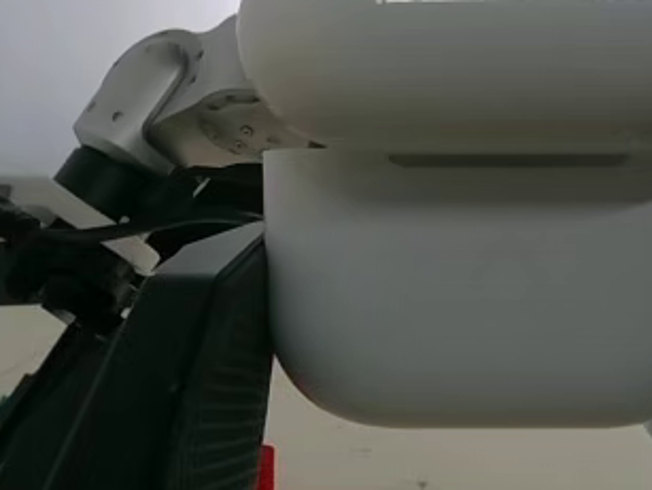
Q: Give me the depth of the spot at pixel (x=472, y=109).
A: about 7.5 cm
Q: What's the distance from my viewpoint to the spot at pixel (x=519, y=238)?
A: about 8.4 cm
Q: Please report the distance between the lens and the spot at pixel (x=608, y=312).
A: about 8.3 cm
Q: Distance of the spot at pixel (x=294, y=194) from the lens?
A: about 8.8 cm
Q: What's the straight distance from the spot at pixel (x=398, y=253) over to the spot at pixel (x=472, y=109)?
A: about 1.8 cm
Q: What is the depth value of the spot at pixel (x=504, y=54)?
A: about 7.2 cm
